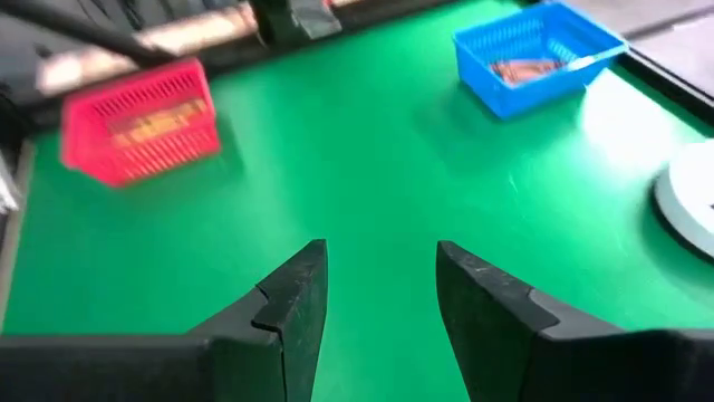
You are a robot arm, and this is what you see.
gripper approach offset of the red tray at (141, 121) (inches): 13.9
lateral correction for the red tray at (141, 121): left
